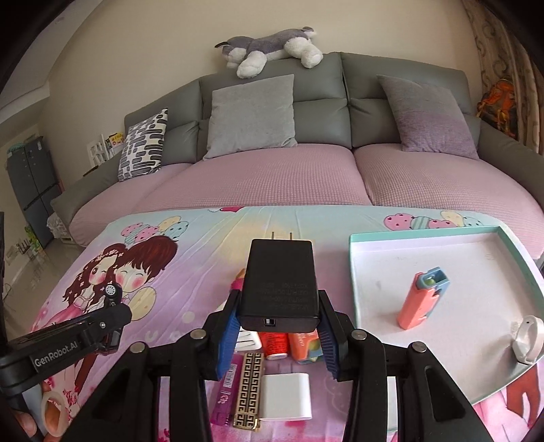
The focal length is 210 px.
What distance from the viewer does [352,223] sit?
0.33m

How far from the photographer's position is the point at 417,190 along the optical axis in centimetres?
40.2

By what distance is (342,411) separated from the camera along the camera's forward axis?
129mm

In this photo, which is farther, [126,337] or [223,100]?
[223,100]

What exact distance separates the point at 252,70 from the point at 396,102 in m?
0.66

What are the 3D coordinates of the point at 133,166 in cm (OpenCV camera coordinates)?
(-80.1, -41.7, 92.3)

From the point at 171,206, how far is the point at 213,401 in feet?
1.69

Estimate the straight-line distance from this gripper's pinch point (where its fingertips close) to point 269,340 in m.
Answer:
0.08

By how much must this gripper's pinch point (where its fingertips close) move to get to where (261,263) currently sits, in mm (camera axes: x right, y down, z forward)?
(-9, -24, -14)

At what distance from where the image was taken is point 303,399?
13.0 cm

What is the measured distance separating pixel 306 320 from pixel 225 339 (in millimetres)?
39

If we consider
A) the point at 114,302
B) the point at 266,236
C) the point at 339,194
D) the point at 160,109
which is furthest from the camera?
the point at 160,109

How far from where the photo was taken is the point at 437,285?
131 mm

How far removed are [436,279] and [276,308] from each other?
147 mm

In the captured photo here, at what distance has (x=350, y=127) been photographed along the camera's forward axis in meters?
0.81

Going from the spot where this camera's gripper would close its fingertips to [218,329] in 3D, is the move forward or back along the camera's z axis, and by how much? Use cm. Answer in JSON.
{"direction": "back", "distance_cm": 4.8}

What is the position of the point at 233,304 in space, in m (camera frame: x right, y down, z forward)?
(-0.021, 0.032, 0.101)

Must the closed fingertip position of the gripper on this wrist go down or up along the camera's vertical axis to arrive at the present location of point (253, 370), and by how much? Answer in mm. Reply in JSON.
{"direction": "down", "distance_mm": 85}

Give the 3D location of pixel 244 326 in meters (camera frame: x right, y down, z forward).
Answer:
(-0.017, 0.046, 0.105)

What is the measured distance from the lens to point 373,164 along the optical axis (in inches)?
22.87

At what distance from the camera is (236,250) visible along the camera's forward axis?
1.052 ft

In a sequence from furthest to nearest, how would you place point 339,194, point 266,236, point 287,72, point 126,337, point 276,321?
1. point 287,72
2. point 339,194
3. point 266,236
4. point 126,337
5. point 276,321

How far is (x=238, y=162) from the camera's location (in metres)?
0.69

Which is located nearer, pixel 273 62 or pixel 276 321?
pixel 276 321

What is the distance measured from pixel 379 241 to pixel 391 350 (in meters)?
0.21

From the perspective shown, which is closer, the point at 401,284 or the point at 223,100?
the point at 401,284

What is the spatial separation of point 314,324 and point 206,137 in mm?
1121
